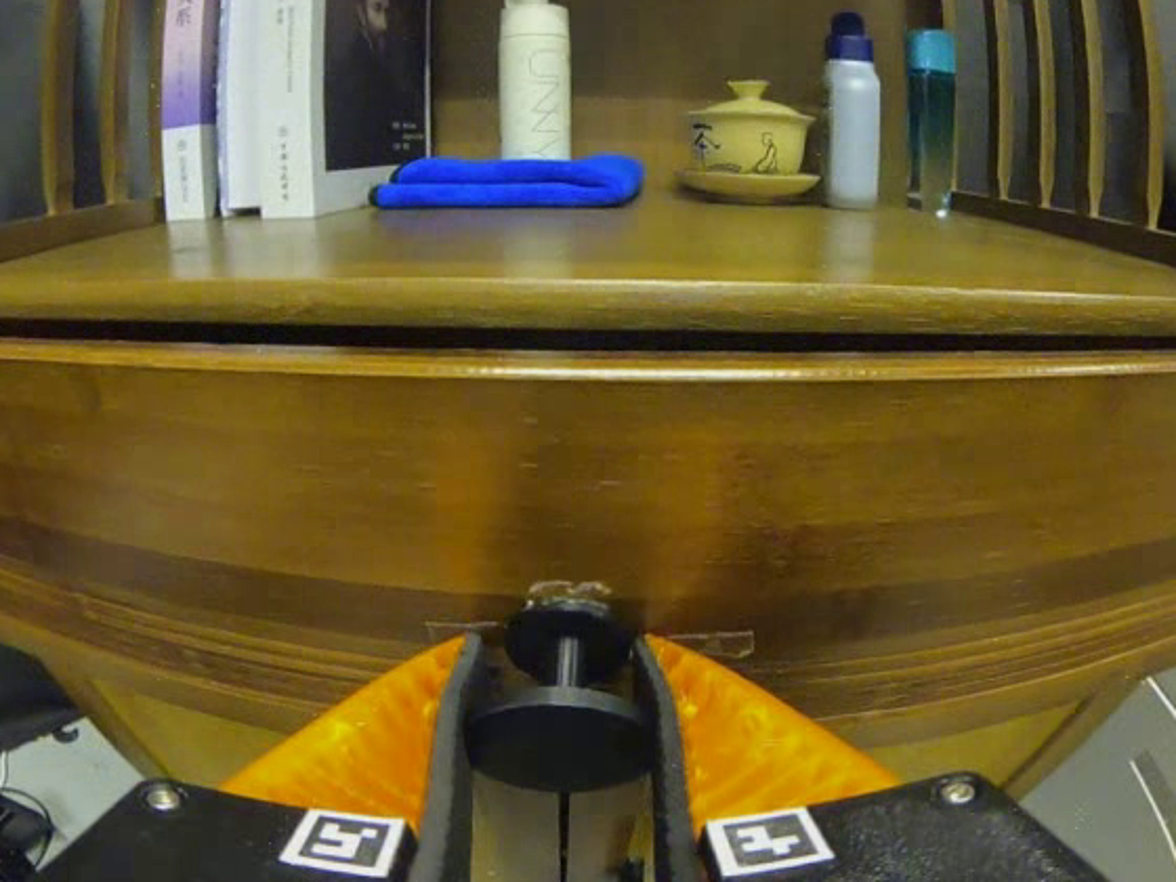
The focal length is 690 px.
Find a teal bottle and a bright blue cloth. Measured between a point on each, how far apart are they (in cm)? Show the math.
Teal bottle: pixel (931, 114), depth ≈ 37.7 cm
Bright blue cloth: pixel (511, 181), depth ≈ 35.4 cm
Difference across the image ≈ 27.9 cm
Depth difference = 37.7 - 35.4 = 2.3 cm
Total distance = √(difference across the image² + depth difference²) = √(27.9² + 2.3²) = 28.0 cm
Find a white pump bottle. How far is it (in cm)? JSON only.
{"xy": [534, 59], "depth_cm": 36.8}
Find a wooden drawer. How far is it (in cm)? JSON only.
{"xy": [580, 496], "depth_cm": 14.9}
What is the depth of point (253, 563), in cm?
16.1
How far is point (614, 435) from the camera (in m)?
0.14
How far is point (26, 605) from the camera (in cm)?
18.6
